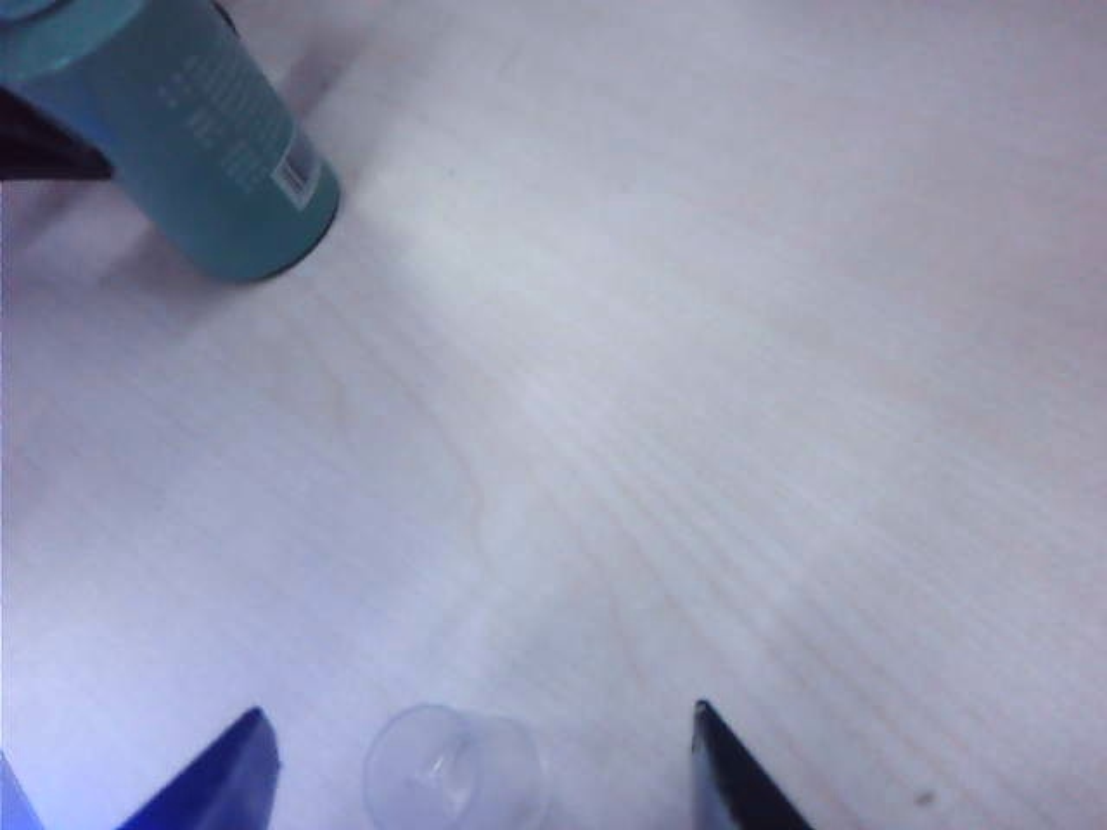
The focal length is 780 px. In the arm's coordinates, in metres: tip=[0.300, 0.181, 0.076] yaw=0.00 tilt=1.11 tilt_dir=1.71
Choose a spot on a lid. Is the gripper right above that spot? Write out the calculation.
Lid: pixel (452, 768)
Where the gripper would land: (590, 769)
Gap right in the image ≈ -0.026 m
Gap up in the image ≈ 0.001 m
Image right, in the arm's axes = (cos(yaw), sin(yaw)) = (cos(0.00), sin(0.00)) = (1.000, 0.000)
Image up, in the arm's axes = (-sin(yaw), cos(yaw)) = (0.000, 1.000)
Move = gap right × image right + gap up × image up = -0.026 × (1.000, 0.000) + 0.001 × (0.000, 1.000) = (-0.026, 0.001) m
Target = tip + move = (0.300, 0.181) + (-0.026, 0.001) = (0.274, 0.182) m
Length of the move = √((-0.026)² + 0.001²) = 0.026 m
Lined up (within 0.02 m)? 0.026 ≥ 0.02, so no
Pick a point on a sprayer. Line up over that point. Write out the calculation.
Sprayer: pixel (210, 147)
Where the gripper would land: (590, 769)
Gap right in the image ≈ -0.075 m
Gap up in the image ≈ 0.123 m
Image right, in the arm's axes = (cos(yaw), sin(yaw)) = (cos(0.00), sin(0.00)) = (1.000, 0.000)
Image up, in the arm's axes = (-sin(yaw), cos(yaw)) = (0.000, 1.000)
Move = gap right × image right + gap up × image up = -0.075 × (1.000, 0.000) + 0.123 × (0.000, 1.000) = (-0.075, 0.123) m
Target = tip + move = (0.300, 0.181) + (-0.075, 0.123) = (0.225, 0.304) m
Length of the move = √((-0.075)² + 0.123²) = 0.144 m
Lined up before moving (within 0.02 m)? 0.144 ≥ 0.02, so no
